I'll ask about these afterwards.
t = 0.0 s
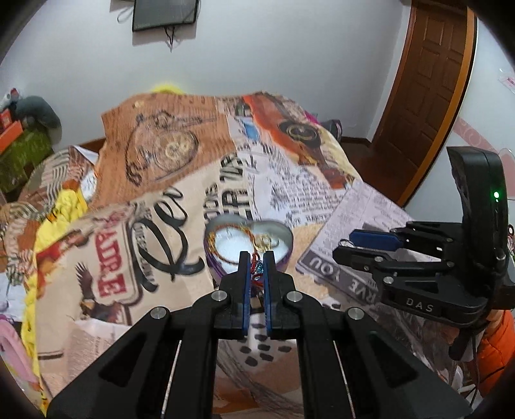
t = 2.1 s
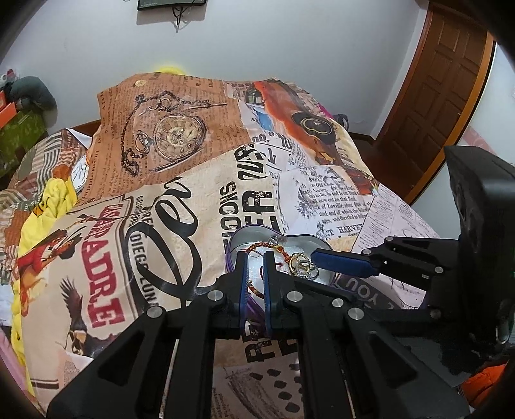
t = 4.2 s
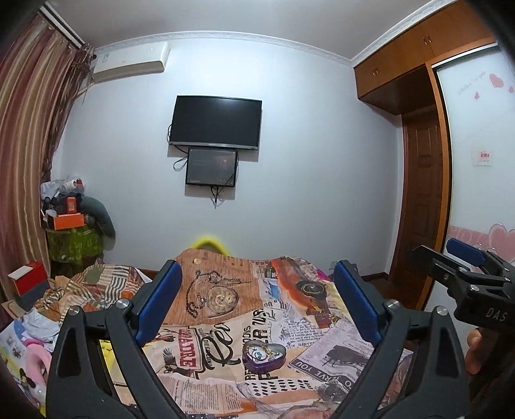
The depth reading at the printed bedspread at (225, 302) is 708 mm.
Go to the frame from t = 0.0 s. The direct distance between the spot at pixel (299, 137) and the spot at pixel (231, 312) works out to 647 mm.
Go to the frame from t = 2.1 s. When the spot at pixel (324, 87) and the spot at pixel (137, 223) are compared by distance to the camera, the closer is the spot at pixel (137, 223).
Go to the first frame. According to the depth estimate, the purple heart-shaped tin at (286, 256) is 199 mm from the camera.
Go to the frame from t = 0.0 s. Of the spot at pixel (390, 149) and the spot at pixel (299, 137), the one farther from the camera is the spot at pixel (390, 149).
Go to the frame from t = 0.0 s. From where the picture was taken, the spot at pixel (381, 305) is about 172 mm away.
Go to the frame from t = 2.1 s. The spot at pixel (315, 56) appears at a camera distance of 1103 mm.
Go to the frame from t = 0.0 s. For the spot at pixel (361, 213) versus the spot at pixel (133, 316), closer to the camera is the spot at pixel (133, 316).
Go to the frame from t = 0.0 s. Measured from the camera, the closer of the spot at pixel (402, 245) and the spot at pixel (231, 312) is the spot at pixel (231, 312).
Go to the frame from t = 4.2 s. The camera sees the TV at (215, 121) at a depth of 1449 mm.
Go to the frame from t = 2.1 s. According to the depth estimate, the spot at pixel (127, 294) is 145 mm from the camera.
